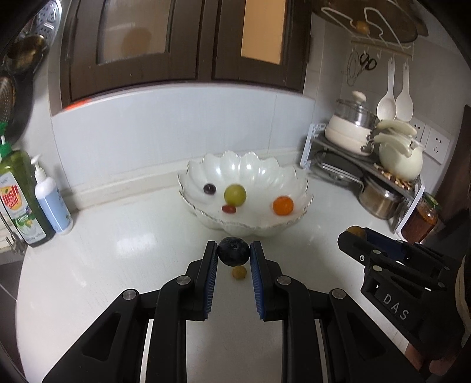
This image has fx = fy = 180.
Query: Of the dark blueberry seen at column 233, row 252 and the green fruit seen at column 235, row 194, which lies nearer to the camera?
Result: Should be the dark blueberry.
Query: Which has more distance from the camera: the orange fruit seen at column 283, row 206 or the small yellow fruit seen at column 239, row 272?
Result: That would be the orange fruit.
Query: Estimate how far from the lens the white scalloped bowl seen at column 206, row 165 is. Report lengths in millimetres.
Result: Close to 447 millimetres.
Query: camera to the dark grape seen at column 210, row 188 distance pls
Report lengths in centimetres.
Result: 41.3 centimetres.
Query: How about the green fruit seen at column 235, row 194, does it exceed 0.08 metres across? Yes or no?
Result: No
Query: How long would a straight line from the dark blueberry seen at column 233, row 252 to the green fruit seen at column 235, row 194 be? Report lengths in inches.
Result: Somewhere around 10.6 inches.
